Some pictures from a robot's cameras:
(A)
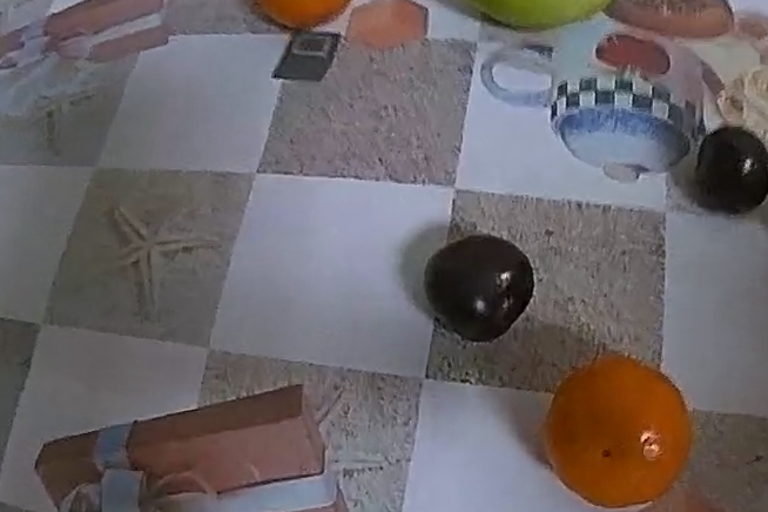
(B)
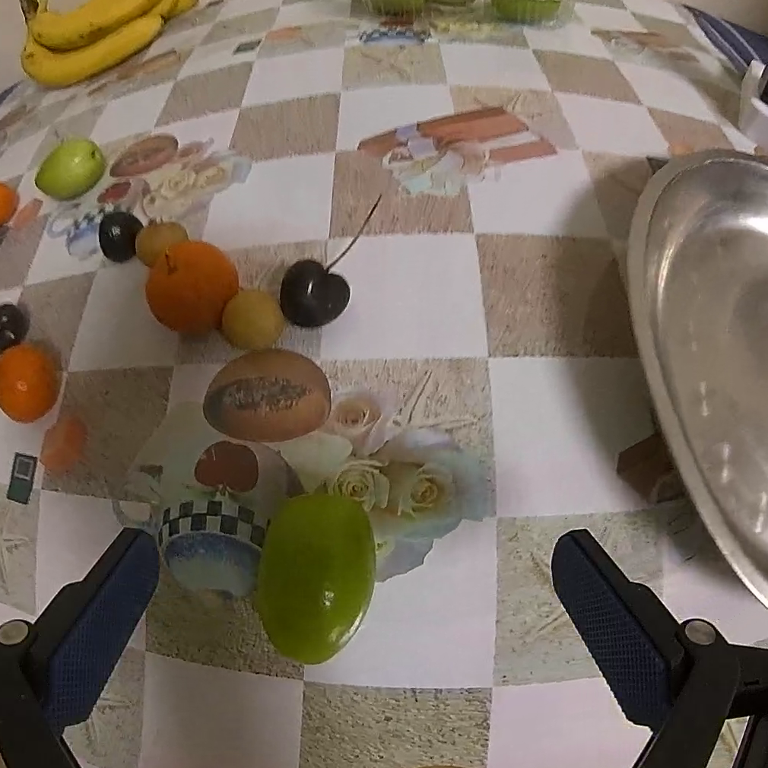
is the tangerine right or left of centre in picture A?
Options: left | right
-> right
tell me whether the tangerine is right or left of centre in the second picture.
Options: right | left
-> left
